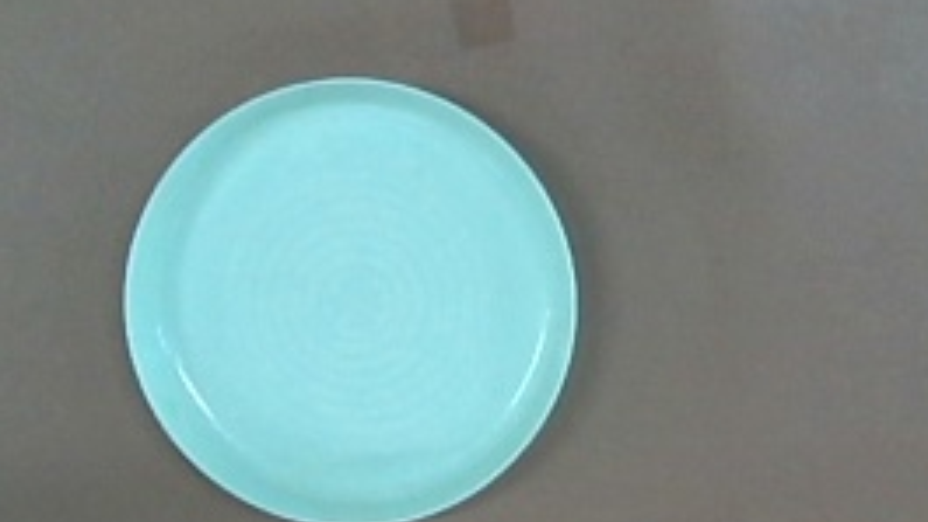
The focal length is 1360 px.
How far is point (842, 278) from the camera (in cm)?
57.4
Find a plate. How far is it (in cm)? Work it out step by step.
Location: (348, 268)
Opposite edges: (127, 303), (576, 303)
Span in pixels = 576 - 127 = 449 px
Actual span ~ 18.7 cm
Distance = focal length * actual span / span in pixels = 1360 * 18.7 / 449 = 56.6 cm
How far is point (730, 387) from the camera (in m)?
0.578
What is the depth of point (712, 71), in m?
0.567
